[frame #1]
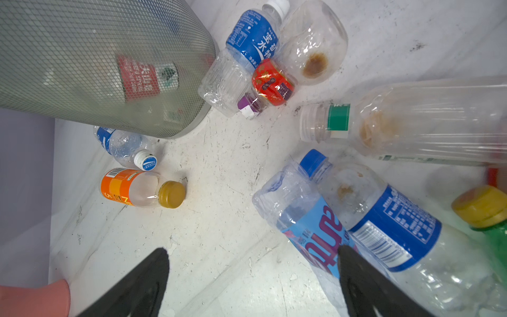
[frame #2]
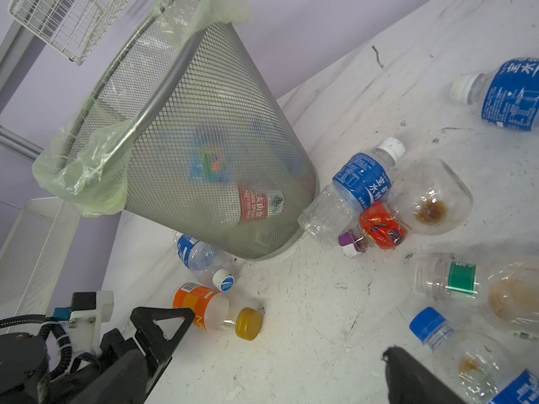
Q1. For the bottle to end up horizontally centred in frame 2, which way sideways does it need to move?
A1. left

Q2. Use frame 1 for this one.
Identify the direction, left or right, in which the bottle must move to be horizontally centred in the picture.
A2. right

